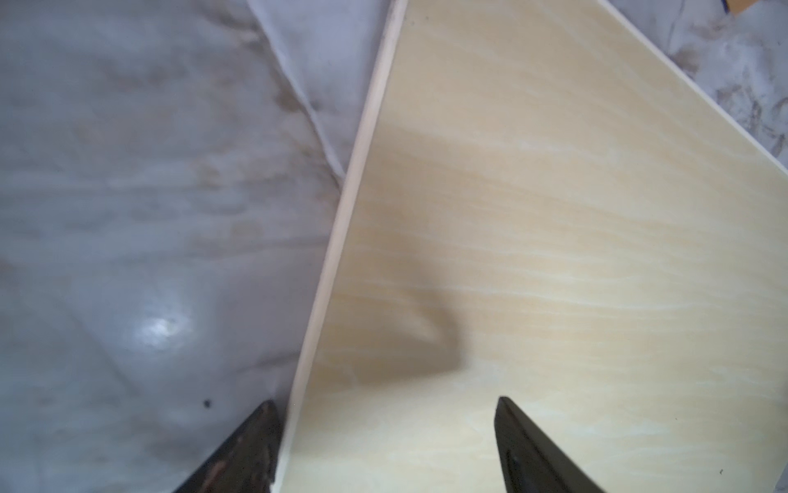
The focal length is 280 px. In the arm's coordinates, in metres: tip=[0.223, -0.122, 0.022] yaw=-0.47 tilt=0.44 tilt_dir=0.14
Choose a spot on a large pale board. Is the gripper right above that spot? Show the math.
Large pale board: at (564, 261)
Spot straight below the gripper: (380, 388)
Gap right in the image ≈ 0.083 m
Gap up in the image ≈ 0.040 m
Image right, in the arm's axes = (cos(yaw), sin(yaw)) = (cos(-0.47), sin(-0.47)) = (0.892, -0.453)
Image up, in the arm's axes = (-sin(yaw), cos(yaw)) = (0.453, 0.892)
Move = gap right · image right + gap up · image up = 0.083 · (0.892, -0.453) + 0.040 · (0.453, 0.892) = (0.092, -0.002) m
New position = tip + move = (0.223, -0.122) + (0.092, -0.002) = (0.315, -0.124) m
Length of the move = √(0.092² + (-0.002)²) = 0.092 m
Lined up (within 0.02 m)? 0.092 ≥ 0.02, so no
